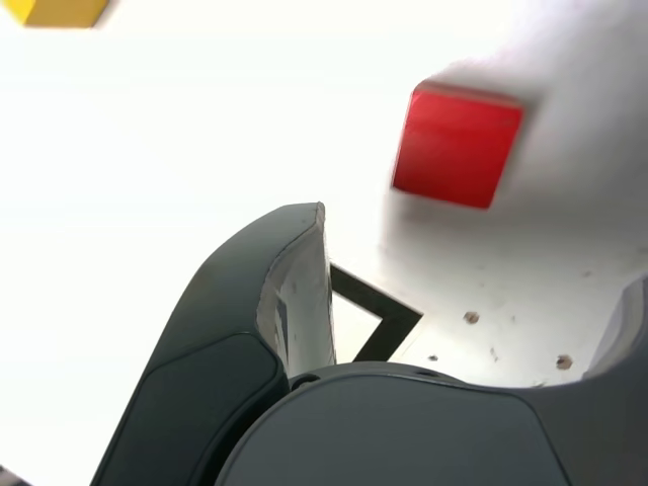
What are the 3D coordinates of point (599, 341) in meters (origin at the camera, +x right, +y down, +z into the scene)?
(0.148, 0.052, 0.207)

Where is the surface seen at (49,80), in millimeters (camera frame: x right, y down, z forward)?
(-168, -101, 242)

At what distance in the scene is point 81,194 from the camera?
0.276 m

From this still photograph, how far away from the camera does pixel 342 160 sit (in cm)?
20.8

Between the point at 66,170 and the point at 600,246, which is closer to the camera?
the point at 600,246

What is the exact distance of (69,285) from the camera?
1.064 ft

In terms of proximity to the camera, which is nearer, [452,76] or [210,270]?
[210,270]

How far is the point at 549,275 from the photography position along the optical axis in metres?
0.201

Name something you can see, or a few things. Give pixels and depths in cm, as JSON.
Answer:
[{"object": "red cube", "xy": [458, 145], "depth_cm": 15.0}]

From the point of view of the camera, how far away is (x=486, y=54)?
0.552 ft

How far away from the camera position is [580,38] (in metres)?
0.156

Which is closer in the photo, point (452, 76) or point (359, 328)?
point (452, 76)

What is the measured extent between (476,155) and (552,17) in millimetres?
66

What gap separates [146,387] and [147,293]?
253mm

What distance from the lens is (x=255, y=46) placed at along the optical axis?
19.6 centimetres

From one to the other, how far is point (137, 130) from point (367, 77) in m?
0.143

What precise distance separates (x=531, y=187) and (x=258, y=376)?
169 mm

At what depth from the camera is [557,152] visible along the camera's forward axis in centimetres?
17.6
